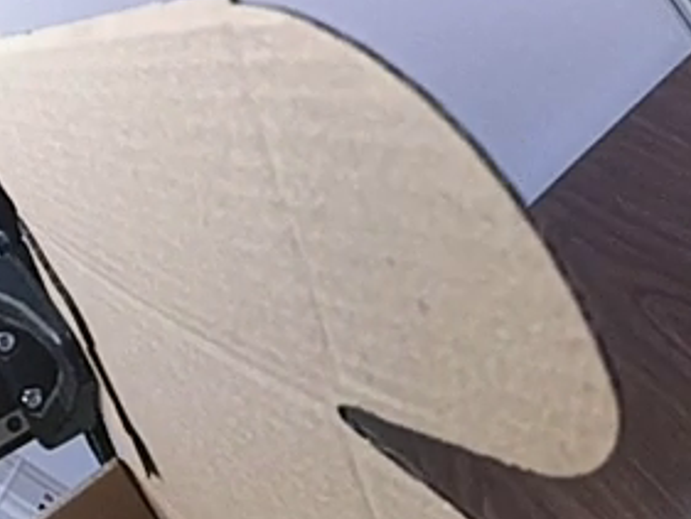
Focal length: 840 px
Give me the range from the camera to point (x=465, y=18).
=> 74.6 cm.
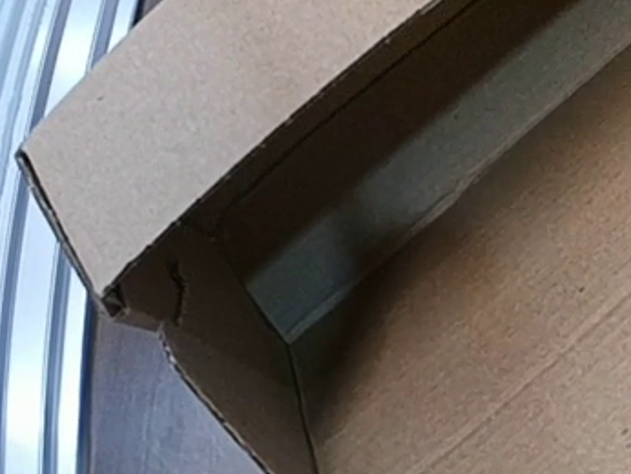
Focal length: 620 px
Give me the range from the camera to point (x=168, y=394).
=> 19.9 cm.
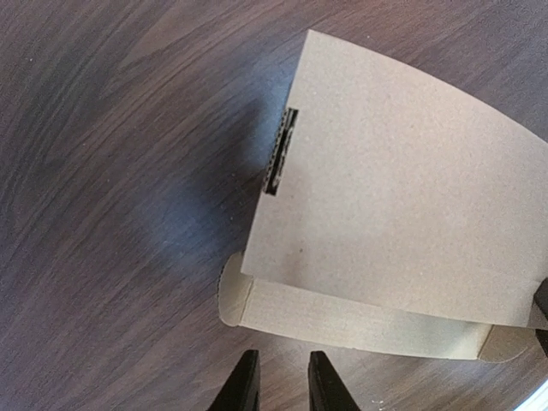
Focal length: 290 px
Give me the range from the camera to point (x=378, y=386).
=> 16.7 cm.
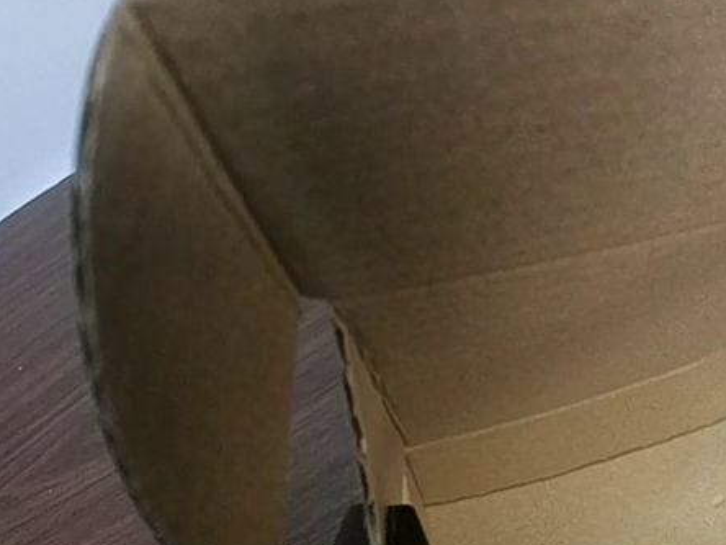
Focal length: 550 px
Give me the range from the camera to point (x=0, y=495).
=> 21.4 cm.
